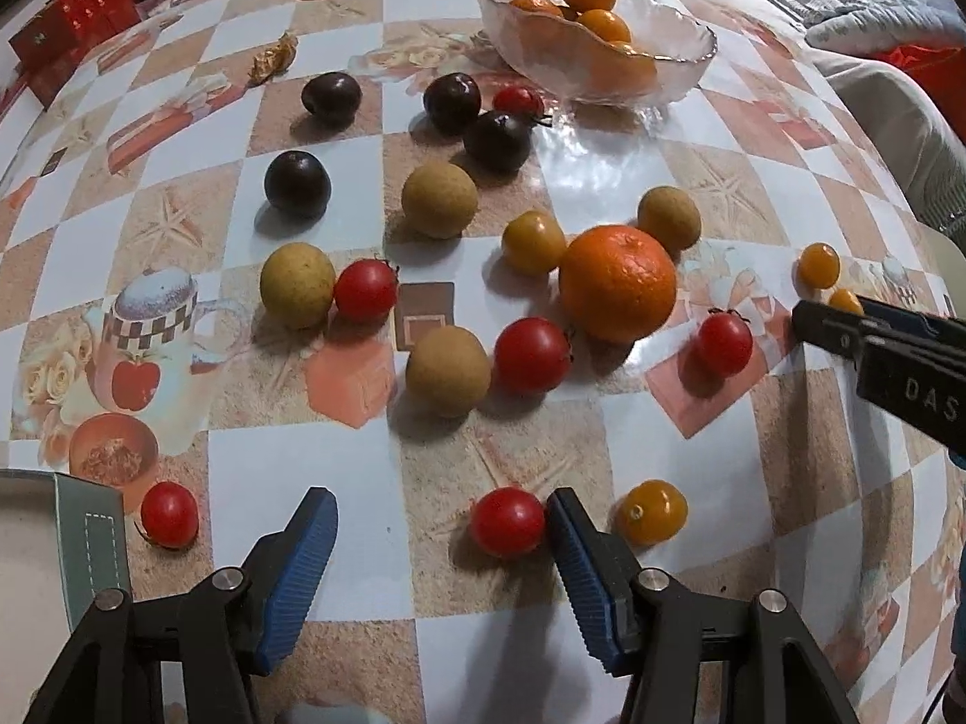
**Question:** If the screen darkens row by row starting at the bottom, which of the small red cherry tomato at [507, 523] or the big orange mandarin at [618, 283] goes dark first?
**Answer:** the small red cherry tomato

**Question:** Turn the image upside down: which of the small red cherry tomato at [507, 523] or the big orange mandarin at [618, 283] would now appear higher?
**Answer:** the small red cherry tomato

